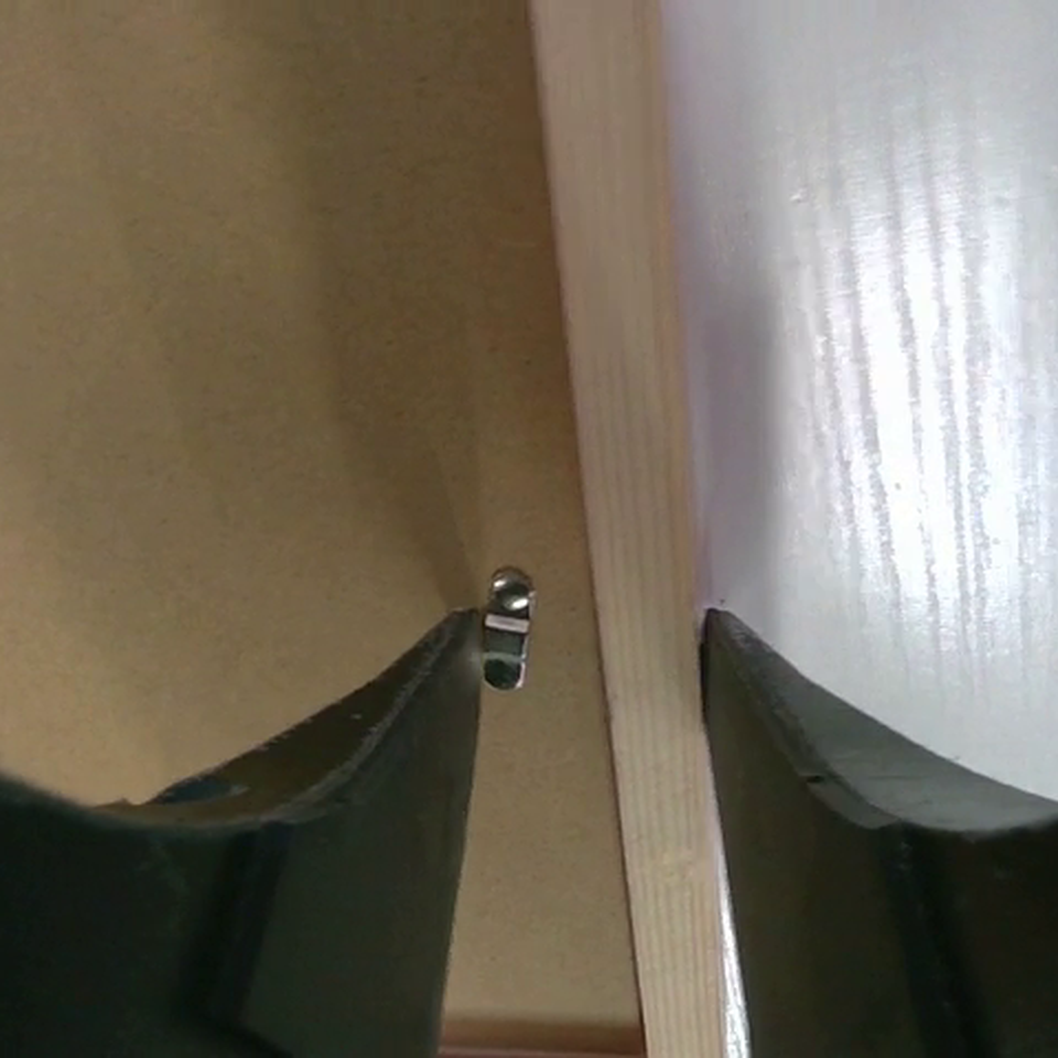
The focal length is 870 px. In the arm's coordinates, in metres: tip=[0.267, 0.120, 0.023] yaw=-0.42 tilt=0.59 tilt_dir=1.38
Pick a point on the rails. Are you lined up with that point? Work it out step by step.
Rails: at (508, 600)
Spot straight below the gripper: (589, 632)
Offset right in the image ≈ -0.016 m
Offset up in the image ≈ 0.003 m
Image right, in the arm's axes = (cos(yaw), sin(yaw)) = (cos(-0.42), sin(-0.42)) = (0.913, -0.408)
Image up, in the arm's axes = (-sin(yaw), cos(yaw)) = (0.408, 0.913)
Move = offset right × image right + offset up × image up = -0.016 × (0.913, -0.408) + 0.003 × (0.408, 0.913) = (-0.013, 0.009) m
New position = tip + move = (0.267, 0.120) + (-0.013, 0.009) = (0.254, 0.129) m
Distance to move = √((-0.013)² + 0.009²) = 0.016 m
Lined up (within 0.02 m)? 0.016 < 0.02, so yes
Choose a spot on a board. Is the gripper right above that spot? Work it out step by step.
Board: at (190, 331)
Spot straight below the gripper: (589, 632)
Offset right in the image ≈ -0.069 m
Offset up in the image ≈ 0.050 m
Image right, in the arm's axes = (cos(yaw), sin(yaw)) = (cos(-0.42), sin(-0.42)) = (0.913, -0.408)
Image up, in the arm's axes = (-sin(yaw), cos(yaw)) = (0.408, 0.913)
Move = offset right × image right + offset up × image up = -0.069 × (0.913, -0.408) + 0.050 × (0.408, 0.913) = (-0.043, 0.074) m
New position = tip + move = (0.267, 0.120) + (-0.043, 0.074) = (0.224, 0.194) m
Distance to move = √((-0.043)² + 0.074²) = 0.086 m
Lined up (within 0.02 m)? 0.086 ≥ 0.02, so no
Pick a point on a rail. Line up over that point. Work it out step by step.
Rail: at (620, 395)
Spot straight below the gripper: (589, 632)
Offset right in the image ≈ 0.006 m
Offset up in the image ≈ 0.042 m
Image right, in the arm's axes = (cos(yaw), sin(yaw)) = (cos(-0.42), sin(-0.42)) = (0.913, -0.408)
Image up, in the arm's axes = (-sin(yaw), cos(yaw)) = (0.408, 0.913)
Move = offset right × image right + offset up × image up = 0.006 × (0.913, -0.408) + 0.042 × (0.408, 0.913) = (0.023, 0.036) m
New position = tip + move = (0.267, 0.120) + (0.023, 0.036) = (0.290, 0.156) m
Distance to move = √(0.023² + 0.036²) = 0.043 m
Lined up already (within 0.02 m)? 0.043 ≥ 0.02, so no
